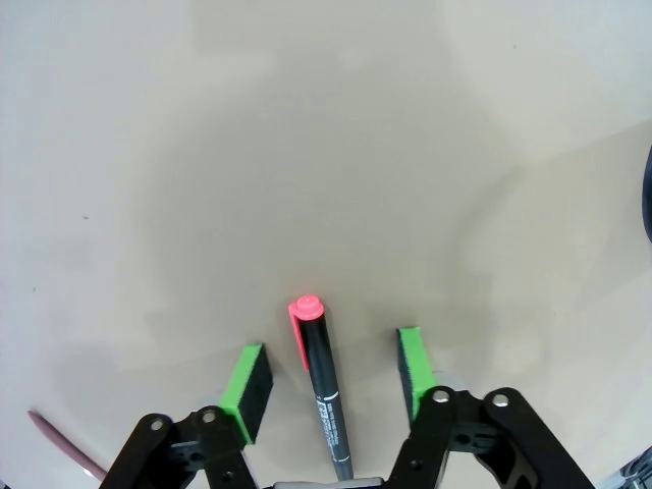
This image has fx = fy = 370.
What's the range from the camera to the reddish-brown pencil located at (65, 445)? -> ~0.187 metres.
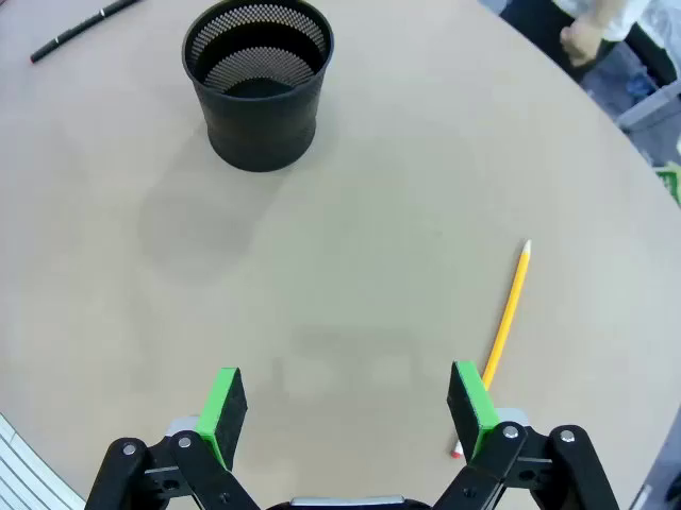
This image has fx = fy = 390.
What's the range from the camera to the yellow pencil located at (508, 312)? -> ~0.281 metres.
